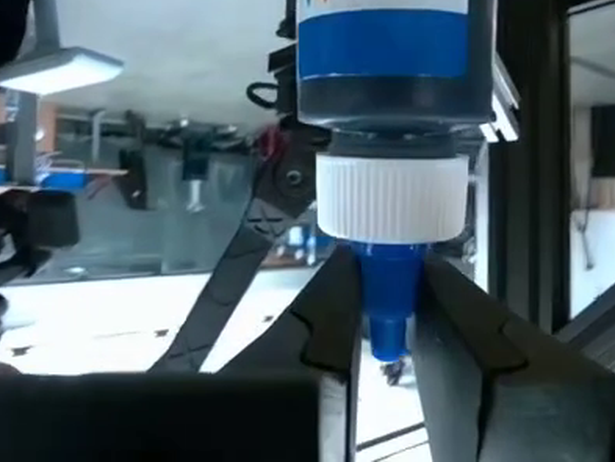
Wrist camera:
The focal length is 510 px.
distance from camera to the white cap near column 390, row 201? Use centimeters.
roughly 8.7 centimeters
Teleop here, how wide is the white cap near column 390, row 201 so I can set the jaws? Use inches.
roughly 0.6 inches
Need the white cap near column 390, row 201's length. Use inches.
roughly 1.1 inches
